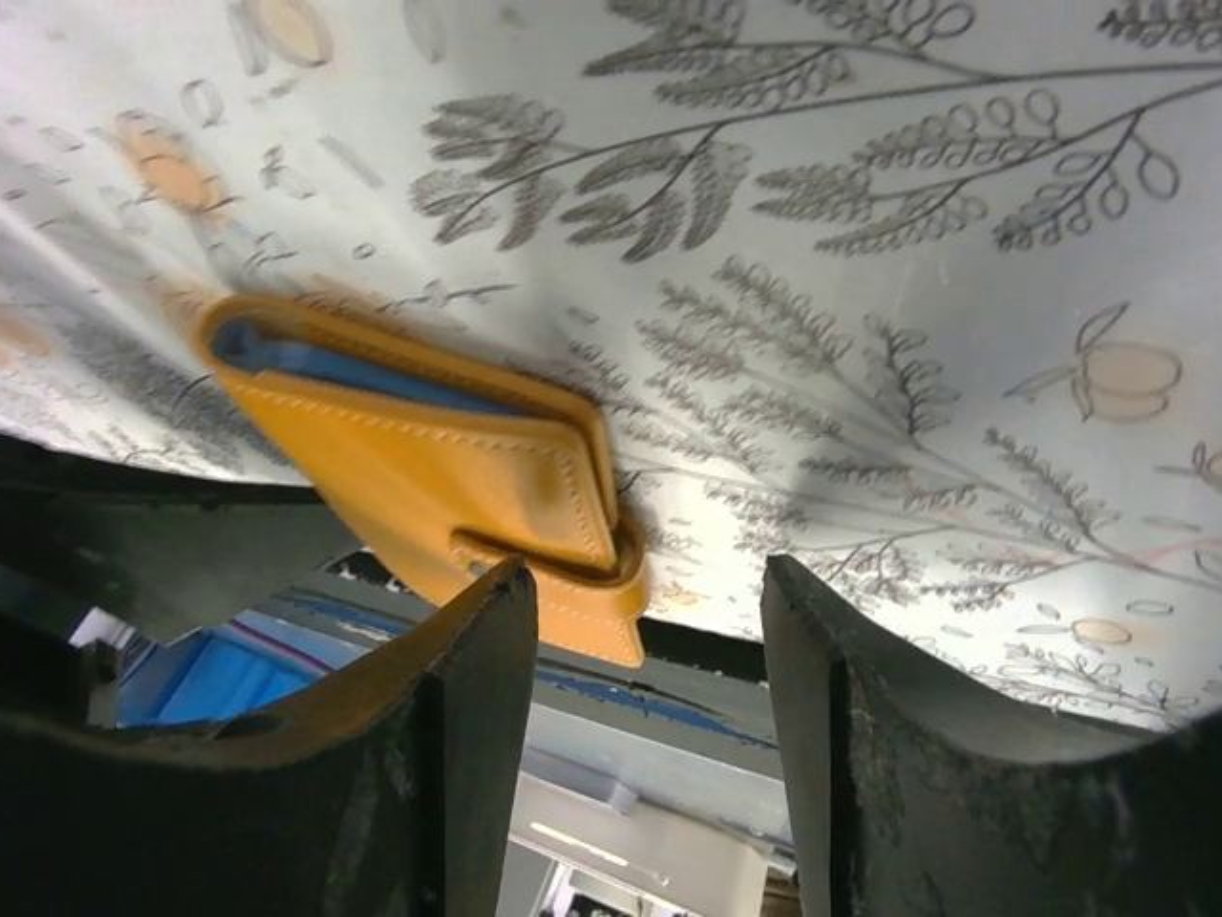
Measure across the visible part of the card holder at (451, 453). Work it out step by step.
Real span ≈ 8.2 cm
Opposite edges: (237, 402), (642, 547)
Apparent span = √((642 - 237)² + (547 - 402)²) = 430 px
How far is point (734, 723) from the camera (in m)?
0.292
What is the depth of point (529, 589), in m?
0.139
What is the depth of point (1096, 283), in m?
0.080
